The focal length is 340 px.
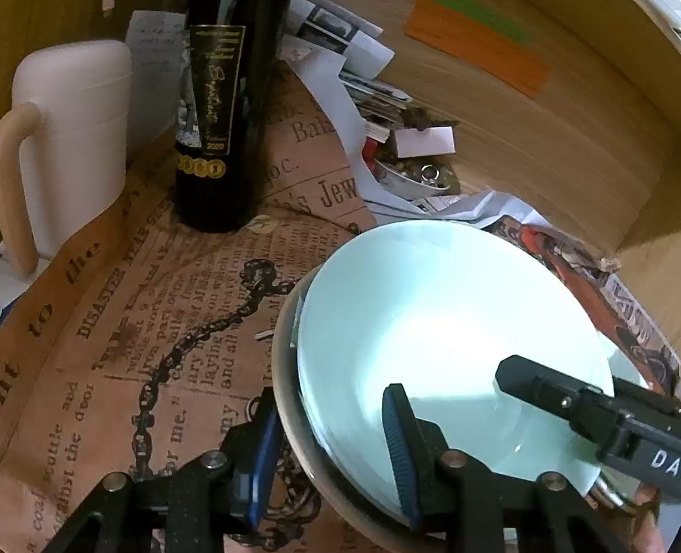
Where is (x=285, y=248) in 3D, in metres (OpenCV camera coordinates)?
(-0.040, -0.021, 0.244)

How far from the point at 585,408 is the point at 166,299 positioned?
0.22 m

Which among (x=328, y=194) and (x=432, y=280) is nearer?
(x=432, y=280)

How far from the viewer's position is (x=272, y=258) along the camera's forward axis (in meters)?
0.23

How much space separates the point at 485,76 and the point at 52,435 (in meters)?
0.52

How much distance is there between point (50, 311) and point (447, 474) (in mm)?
196

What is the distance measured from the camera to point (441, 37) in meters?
0.33

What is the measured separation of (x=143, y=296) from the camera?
17.8 cm

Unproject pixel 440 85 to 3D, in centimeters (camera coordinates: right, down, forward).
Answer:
(12.6, -24.5, 37.0)

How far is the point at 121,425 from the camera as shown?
0.384ft

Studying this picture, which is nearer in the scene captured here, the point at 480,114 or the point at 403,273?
the point at 403,273

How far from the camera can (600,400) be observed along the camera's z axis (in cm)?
9.4

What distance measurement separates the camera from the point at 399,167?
14.11 inches

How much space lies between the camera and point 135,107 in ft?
0.72

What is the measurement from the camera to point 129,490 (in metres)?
0.06

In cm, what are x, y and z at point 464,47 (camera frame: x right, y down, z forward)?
(15.3, -29.0, 33.4)

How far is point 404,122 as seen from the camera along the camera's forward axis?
34.6 cm

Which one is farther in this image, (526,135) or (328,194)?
(526,135)

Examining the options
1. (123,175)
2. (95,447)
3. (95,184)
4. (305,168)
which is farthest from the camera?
(305,168)

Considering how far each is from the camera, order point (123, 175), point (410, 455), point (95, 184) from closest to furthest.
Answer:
point (410, 455) < point (95, 184) < point (123, 175)

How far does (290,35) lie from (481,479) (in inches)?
12.86

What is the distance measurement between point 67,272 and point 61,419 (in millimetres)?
85

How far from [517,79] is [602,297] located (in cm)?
34.5
